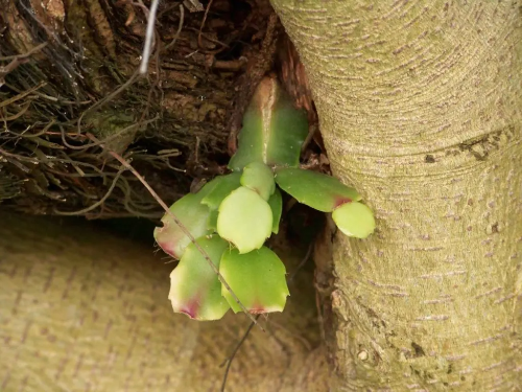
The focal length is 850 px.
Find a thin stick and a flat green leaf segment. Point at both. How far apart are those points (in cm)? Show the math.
Thin stick: pixel (180, 225), depth ≈ 33.4 cm
Flat green leaf segment: pixel (270, 130), depth ≈ 36.3 cm
Difference across the image ≈ 5.3 cm
Depth difference = 36.3 - 33.4 = 2.9 cm
Straight-line distance = √(difference across the image² + depth difference²) = √(5.3² + 2.9²) = 6.0 cm
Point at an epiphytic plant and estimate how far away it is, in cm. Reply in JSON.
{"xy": [251, 215], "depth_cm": 31.7}
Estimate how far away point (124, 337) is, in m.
0.390
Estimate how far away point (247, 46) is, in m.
0.385
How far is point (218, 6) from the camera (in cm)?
38.5
